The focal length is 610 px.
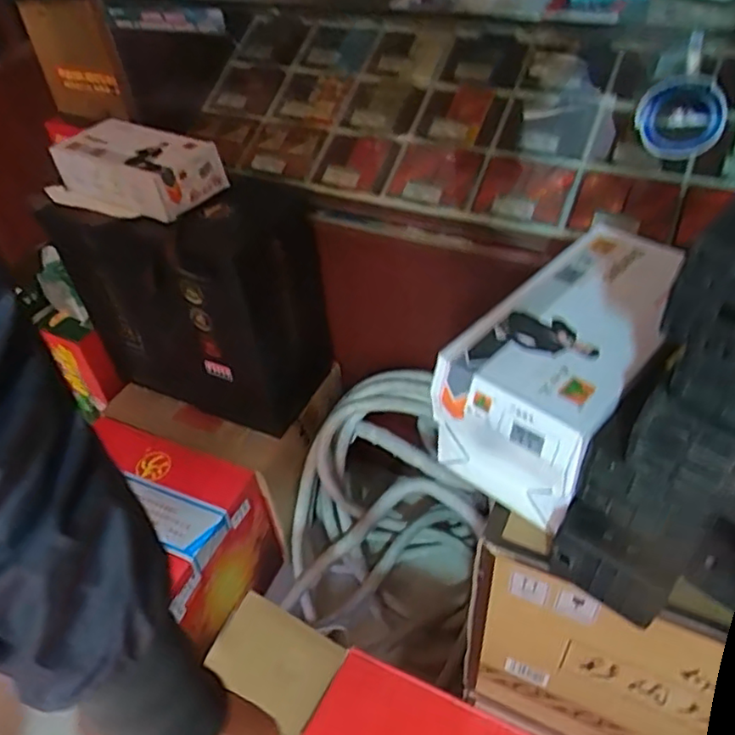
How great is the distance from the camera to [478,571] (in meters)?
0.498

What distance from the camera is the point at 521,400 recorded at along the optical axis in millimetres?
409

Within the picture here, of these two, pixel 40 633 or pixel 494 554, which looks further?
pixel 494 554

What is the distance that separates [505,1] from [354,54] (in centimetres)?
37.2

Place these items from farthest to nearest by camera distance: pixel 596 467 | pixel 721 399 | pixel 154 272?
pixel 154 272
pixel 596 467
pixel 721 399

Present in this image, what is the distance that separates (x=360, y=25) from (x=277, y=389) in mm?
612

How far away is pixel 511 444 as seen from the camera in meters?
0.427

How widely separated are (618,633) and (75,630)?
388 millimetres

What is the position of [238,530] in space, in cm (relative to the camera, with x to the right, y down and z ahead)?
(-21.3, 27.0, 100.2)

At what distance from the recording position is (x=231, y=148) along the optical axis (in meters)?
0.959

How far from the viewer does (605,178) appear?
77.8 centimetres

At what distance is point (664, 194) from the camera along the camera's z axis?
74.1 centimetres

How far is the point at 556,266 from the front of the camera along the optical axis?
20.07 inches

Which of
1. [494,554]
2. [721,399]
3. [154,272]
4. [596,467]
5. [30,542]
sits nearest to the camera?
[30,542]

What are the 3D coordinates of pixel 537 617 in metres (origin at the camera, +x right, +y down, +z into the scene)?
(0.142, 0.209, 0.506)

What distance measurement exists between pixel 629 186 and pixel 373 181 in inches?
14.99

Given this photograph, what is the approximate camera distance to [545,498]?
1.489 ft

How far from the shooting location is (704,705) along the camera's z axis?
47.7 centimetres

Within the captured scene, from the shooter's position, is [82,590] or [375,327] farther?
[375,327]

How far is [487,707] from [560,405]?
1.503 feet

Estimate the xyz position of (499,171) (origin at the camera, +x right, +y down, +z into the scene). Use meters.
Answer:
(0.183, -0.271, 0.839)

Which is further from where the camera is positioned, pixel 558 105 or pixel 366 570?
pixel 366 570

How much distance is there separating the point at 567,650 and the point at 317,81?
34.33 inches
